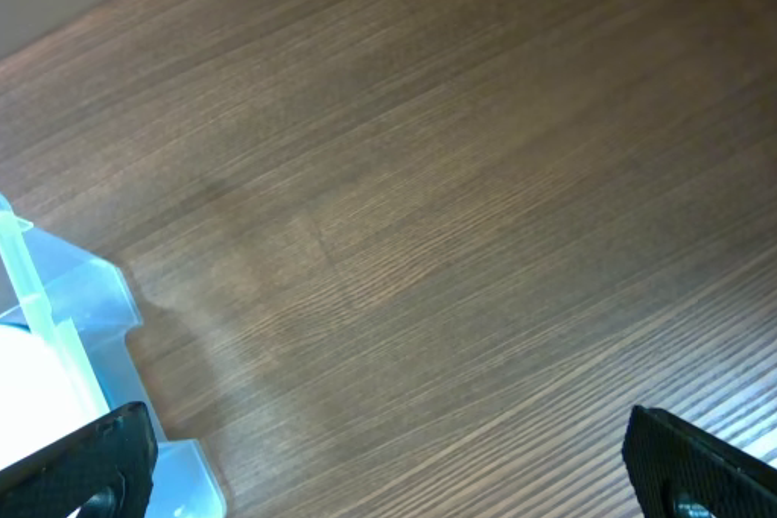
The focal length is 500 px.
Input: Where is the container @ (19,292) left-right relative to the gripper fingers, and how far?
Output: Roughly 21.5 cm left for the container.
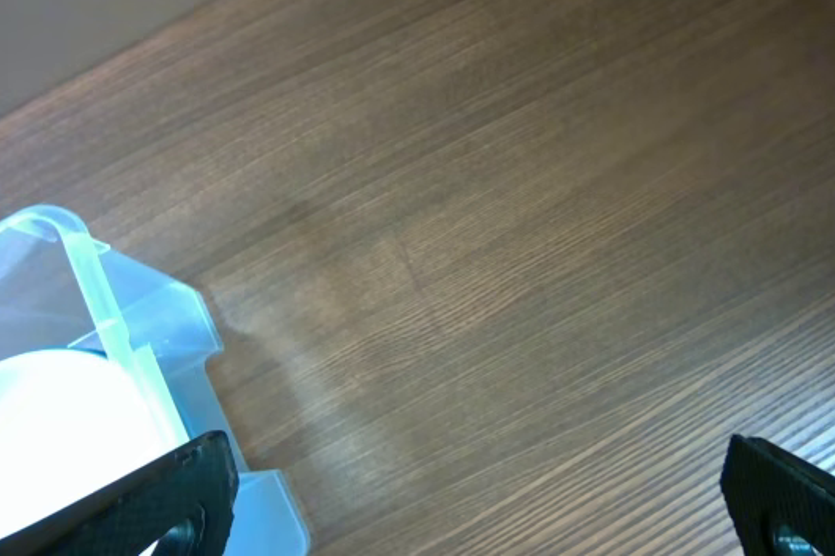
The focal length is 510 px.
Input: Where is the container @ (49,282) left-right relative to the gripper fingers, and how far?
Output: Roughly 29.5 cm left for the container.
